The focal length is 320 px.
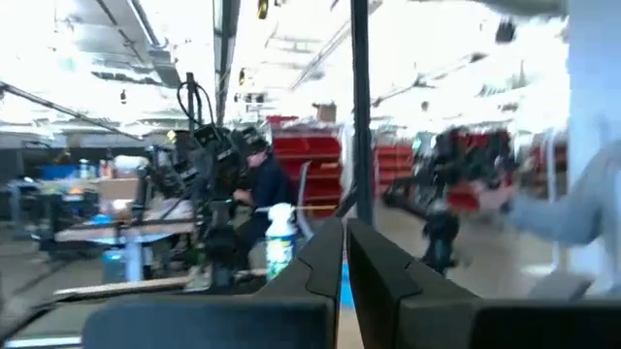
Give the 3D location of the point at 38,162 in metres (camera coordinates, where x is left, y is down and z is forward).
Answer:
(3.462, -0.186, 3.921)

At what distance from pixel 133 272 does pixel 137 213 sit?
1.344ft

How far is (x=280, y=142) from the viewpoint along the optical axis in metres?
4.097

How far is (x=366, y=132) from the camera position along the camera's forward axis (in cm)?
79.9

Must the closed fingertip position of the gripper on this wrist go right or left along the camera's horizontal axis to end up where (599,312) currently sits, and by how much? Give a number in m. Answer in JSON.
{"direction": "right", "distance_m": 0.022}

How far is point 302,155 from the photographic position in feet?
13.591

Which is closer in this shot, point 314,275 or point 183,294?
point 314,275

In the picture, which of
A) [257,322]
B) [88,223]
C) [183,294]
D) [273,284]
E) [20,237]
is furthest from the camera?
[20,237]

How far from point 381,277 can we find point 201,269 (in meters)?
0.823

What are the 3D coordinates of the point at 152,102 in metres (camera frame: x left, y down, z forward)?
(2.174, -1.020, 4.252)

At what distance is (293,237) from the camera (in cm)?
69.6

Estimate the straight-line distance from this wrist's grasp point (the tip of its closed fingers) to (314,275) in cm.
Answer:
4.6

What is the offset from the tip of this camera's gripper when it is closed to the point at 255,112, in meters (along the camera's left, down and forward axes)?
(0.815, -0.929, 4.341)

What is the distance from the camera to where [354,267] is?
3.42 inches

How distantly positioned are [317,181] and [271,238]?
350.0 centimetres

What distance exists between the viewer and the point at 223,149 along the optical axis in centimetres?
64.0

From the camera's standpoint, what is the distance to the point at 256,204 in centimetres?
249.5

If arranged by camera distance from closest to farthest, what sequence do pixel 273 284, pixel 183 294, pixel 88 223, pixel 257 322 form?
1. pixel 257 322
2. pixel 273 284
3. pixel 183 294
4. pixel 88 223

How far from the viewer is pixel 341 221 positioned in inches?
3.94

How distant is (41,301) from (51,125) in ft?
14.517

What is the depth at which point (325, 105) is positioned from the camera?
4430mm

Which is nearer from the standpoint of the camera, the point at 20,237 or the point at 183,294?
the point at 183,294

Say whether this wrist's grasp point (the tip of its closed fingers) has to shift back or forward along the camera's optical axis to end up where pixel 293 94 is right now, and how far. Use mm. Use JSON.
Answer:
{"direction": "forward", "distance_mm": 4377}

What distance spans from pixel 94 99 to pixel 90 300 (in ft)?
14.096

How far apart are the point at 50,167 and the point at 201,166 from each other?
4580 millimetres

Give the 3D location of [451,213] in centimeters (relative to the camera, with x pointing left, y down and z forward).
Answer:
(-39.1, 10.3, 88.1)

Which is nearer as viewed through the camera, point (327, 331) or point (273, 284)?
point (327, 331)
